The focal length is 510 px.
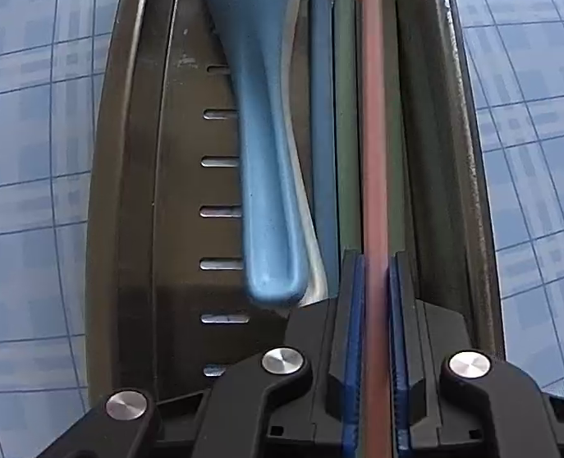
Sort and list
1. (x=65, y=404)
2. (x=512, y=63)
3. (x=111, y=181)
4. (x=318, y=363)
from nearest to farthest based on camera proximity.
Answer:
(x=318, y=363)
(x=111, y=181)
(x=65, y=404)
(x=512, y=63)

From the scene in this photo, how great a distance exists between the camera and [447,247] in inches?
5.06

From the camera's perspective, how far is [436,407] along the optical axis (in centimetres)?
7.8

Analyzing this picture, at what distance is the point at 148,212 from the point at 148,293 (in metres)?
0.024

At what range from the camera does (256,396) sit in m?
0.079

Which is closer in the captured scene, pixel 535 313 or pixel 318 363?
pixel 318 363

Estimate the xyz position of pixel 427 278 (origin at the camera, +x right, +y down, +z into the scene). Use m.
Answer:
(0.042, 0.015, 0.144)

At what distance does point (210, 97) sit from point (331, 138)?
0.139ft

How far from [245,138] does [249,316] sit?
5.2 centimetres

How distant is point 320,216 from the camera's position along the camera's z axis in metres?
0.151

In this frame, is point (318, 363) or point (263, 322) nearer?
point (318, 363)

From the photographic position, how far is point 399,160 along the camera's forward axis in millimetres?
154

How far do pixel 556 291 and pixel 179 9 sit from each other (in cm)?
16.7

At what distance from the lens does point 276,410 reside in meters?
0.081

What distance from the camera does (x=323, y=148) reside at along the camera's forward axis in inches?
6.10

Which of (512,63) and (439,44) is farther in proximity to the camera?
(512,63)

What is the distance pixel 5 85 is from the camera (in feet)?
0.525

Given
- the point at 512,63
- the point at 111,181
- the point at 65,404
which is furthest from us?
the point at 512,63

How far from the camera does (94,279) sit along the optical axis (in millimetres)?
110

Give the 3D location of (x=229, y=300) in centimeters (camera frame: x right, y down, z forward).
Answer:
(-1.6, 2.2, 15.0)

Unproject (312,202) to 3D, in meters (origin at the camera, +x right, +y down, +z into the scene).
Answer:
(0.009, -0.008, 0.154)

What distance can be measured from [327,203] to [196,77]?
61mm

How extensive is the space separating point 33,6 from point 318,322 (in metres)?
0.160
